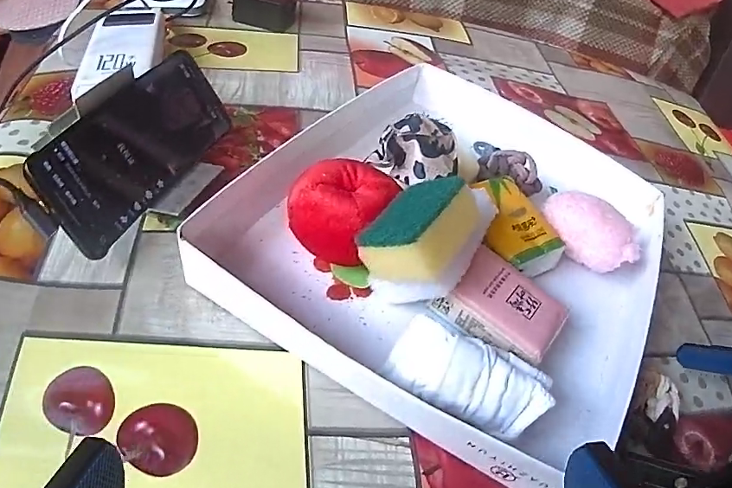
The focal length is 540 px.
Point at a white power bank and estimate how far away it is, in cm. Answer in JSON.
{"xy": [118, 52], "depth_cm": 38.4}
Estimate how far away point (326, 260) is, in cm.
31.2
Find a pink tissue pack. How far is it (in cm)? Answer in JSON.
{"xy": [510, 303], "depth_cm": 29.3}
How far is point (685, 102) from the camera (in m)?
0.632
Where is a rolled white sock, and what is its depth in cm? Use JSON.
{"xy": [466, 377], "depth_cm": 25.0}
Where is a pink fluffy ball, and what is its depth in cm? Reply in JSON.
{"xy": [592, 228], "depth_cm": 33.9}
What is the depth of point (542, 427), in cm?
27.9
